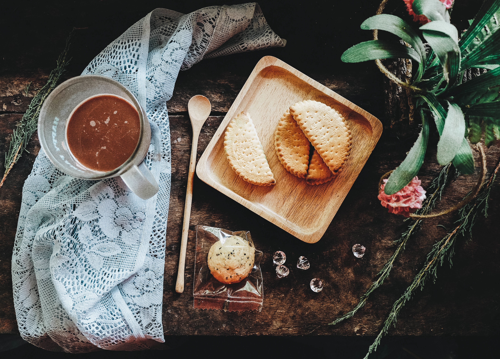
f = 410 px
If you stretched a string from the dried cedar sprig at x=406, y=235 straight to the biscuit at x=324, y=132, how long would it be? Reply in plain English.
The Euclidean distance from the dried cedar sprig at x=406, y=235 to the biscuit at x=324, y=132 measures 5 in.
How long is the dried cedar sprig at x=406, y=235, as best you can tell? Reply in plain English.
In the real world, the longest dimension of the dried cedar sprig at x=406, y=235 is about 8 in.
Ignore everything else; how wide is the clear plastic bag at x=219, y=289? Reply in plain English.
A grasp on the clear plastic bag at x=219, y=289 requires a jaw opening of about 3 in.
